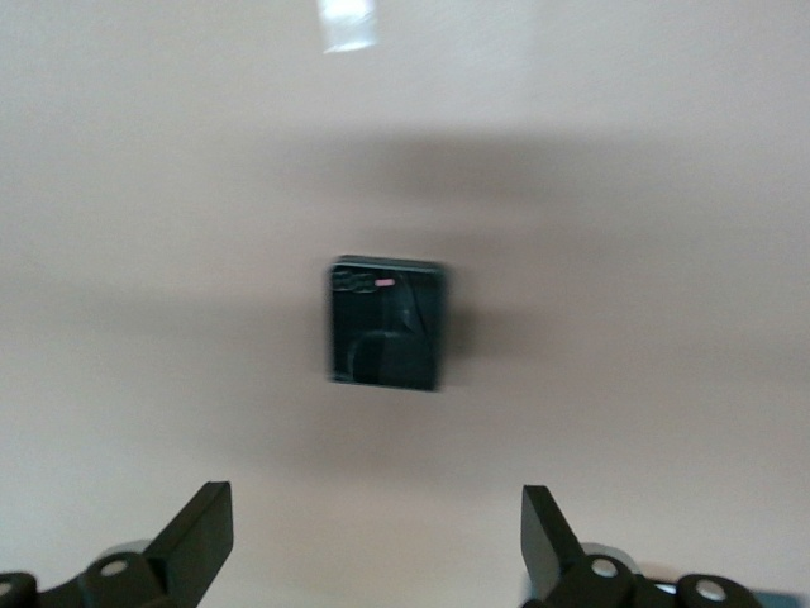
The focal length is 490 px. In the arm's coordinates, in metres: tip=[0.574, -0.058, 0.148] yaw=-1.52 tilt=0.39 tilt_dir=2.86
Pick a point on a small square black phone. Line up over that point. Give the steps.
Small square black phone: at (386, 323)
Spot straight below the gripper: (422, 309)
Gap right in the image ≈ -0.022 m
Gap up in the image ≈ -0.010 m
Image right, in the arm's axes = (cos(yaw), sin(yaw)) = (cos(-1.52), sin(-1.52)) = (0.051, -0.999)
Image up, in the arm's axes = (-sin(yaw), cos(yaw)) = (0.999, 0.051)
Move = gap right × image right + gap up × image up = -0.022 × (0.051, -0.999) + (-0.010) × (0.999, 0.051) = (-0.011, 0.021) m
Goal = tip + move = (0.574, -0.058) + (-0.011, 0.021) = (0.563, -0.037) m
Distance to move = √((-0.011)² + 0.021²) = 0.024 m
Already lined up (within 0.02 m)? 0.024 ≥ 0.02, so no
